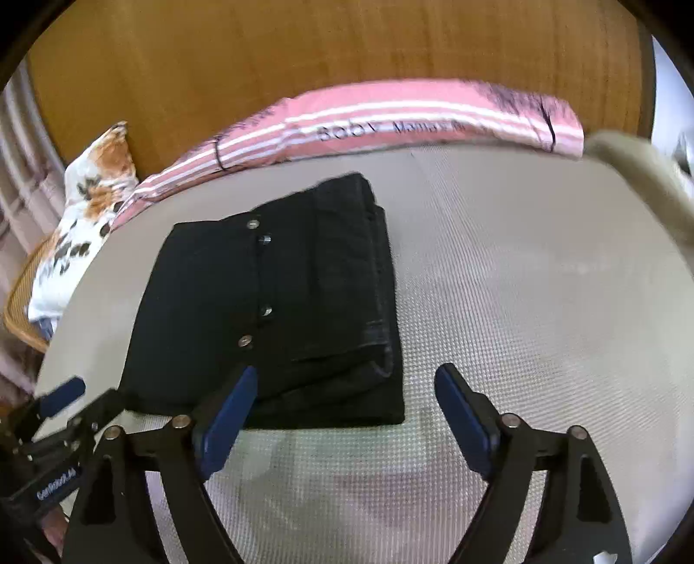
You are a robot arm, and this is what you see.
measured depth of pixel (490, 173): 298 millimetres
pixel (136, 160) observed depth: 546 millimetres
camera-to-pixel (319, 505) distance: 129 millimetres
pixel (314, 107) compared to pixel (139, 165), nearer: pixel (314, 107)
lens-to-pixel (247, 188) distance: 381 millimetres
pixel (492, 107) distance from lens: 296 millimetres
